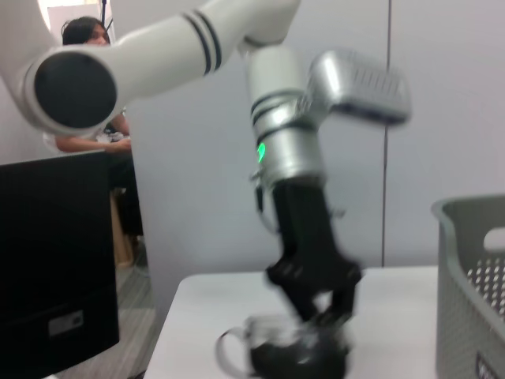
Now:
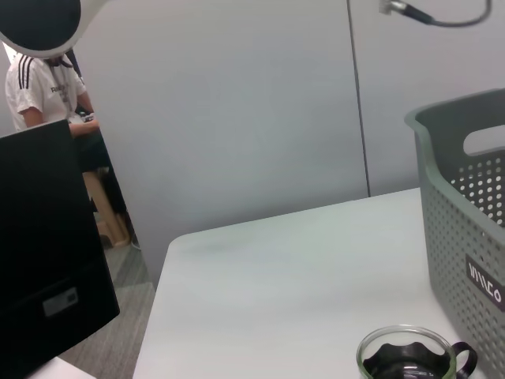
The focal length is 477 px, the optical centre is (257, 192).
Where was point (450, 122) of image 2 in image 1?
[475, 215]
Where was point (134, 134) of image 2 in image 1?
[166, 171]
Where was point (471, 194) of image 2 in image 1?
[486, 288]
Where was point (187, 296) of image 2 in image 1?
[192, 340]
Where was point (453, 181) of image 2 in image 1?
[470, 271]
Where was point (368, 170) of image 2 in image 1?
[385, 240]
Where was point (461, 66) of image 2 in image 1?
[489, 156]
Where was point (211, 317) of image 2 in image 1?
[213, 365]
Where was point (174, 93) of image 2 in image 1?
[211, 139]
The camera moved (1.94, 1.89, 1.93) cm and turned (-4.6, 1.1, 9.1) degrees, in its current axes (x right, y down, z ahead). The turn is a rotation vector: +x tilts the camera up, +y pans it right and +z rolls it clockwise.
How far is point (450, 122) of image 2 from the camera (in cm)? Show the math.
In image 1: (475, 215)
Lens distortion: small
With the camera's turn undone = (475, 215) rotated by (4.6, -1.1, -9.1) degrees = (462, 143)
Parallax in y = 143 - 122 = 21 px
Pixels from centre = 143 - 192 = -49 px
Depth = (focal length * move down - pixels from centre * move ahead) / parallax = (477 * 1.89 - (-49) * 1.93) / 21 = (901.53 - (-94.57)) / 21 = 996.1 / 21 = 47.4 cm
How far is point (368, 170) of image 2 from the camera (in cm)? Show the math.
In image 1: (385, 240)
Lens distortion: small
With the camera's turn undone = (385, 240) rotated by (4.6, -1.1, -9.1) degrees = (378, 182)
Parallax in y = 182 - 170 = 12 px
Pixels from centre = 182 - 192 = -10 px
Depth = (focal length * move down - pixels from centre * move ahead) / parallax = (477 * 1.89 - (-10) * 1.93) / 12 = (901.53 - (-19.3)) / 12 = 920.83 / 12 = 76.7 cm
